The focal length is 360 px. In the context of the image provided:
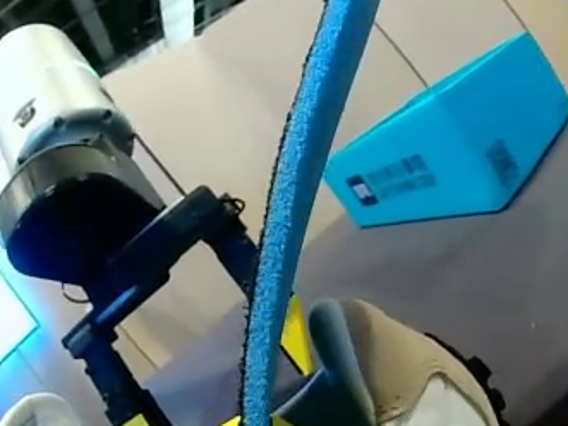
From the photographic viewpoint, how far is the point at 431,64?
5.942ft

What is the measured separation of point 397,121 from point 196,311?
1.46 m

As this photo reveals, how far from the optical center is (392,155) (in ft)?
1.50

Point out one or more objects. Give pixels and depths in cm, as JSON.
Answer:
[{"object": "black insole", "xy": [313, 122], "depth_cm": 7.2}]

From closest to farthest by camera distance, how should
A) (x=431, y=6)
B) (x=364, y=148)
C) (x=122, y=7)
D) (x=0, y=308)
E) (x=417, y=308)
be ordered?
(x=417, y=308), (x=364, y=148), (x=0, y=308), (x=431, y=6), (x=122, y=7)

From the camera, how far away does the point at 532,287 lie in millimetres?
213

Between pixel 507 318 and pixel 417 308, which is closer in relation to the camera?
pixel 507 318

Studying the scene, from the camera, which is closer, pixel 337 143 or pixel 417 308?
pixel 417 308

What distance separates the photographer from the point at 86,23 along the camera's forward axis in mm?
4265

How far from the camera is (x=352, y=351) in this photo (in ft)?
0.35

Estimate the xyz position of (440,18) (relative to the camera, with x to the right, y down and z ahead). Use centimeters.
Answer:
(88.0, -114.9, 171.0)

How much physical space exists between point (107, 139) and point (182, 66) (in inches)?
68.66

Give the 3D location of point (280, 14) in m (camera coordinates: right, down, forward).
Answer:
(0.000, -1.122, 1.811)

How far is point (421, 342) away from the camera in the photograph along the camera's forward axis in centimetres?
10.7

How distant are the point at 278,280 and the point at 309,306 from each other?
0.44m

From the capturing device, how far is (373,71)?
184.6cm

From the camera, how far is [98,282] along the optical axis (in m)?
0.18

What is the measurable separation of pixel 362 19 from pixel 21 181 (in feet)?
0.48
